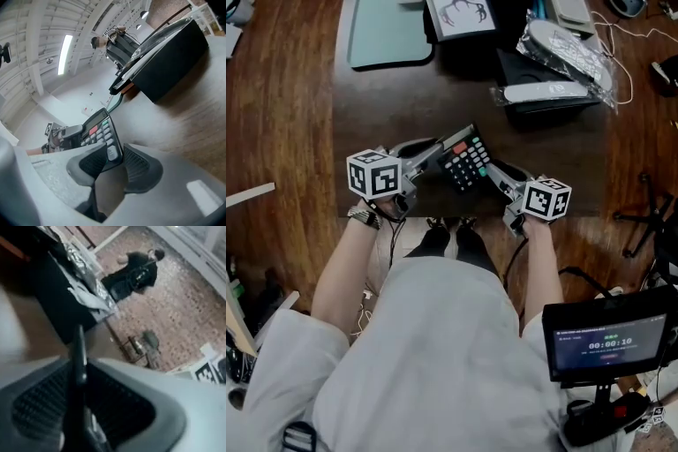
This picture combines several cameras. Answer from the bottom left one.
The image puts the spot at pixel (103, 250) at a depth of 3.91 metres.
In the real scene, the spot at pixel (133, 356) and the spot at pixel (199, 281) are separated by 2.16 metres, point to point.
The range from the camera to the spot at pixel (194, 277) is 3.36 metres.
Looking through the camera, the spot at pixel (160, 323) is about 3.59 metres away.
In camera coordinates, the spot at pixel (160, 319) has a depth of 3.59 metres.
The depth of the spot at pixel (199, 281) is 3.34 metres.
